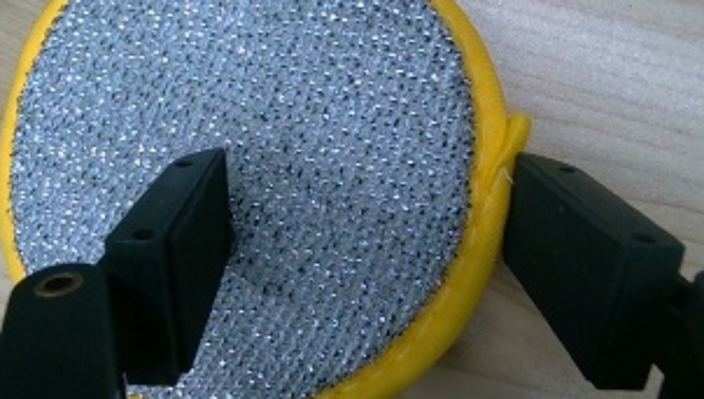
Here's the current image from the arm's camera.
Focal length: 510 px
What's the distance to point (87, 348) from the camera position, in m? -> It's 0.054 m away.
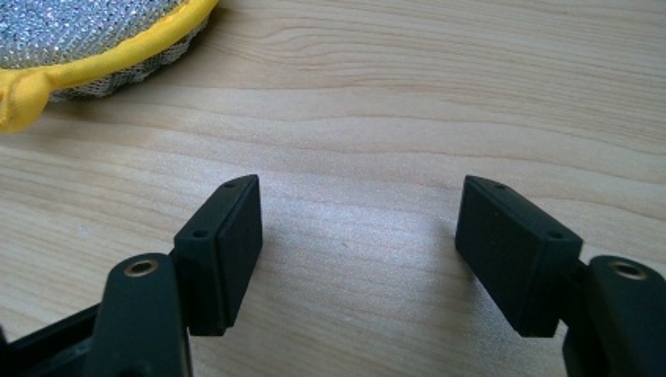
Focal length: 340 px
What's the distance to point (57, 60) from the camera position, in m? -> It's 0.113 m away.
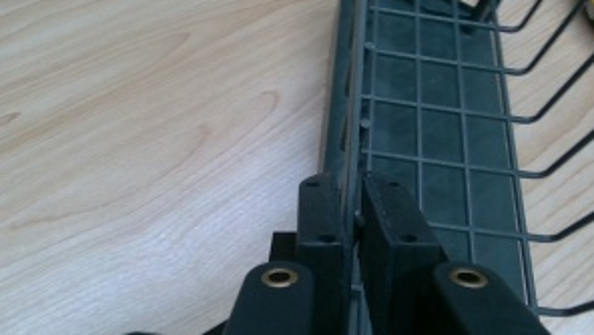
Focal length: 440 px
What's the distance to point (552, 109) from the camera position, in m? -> It's 0.251 m away.
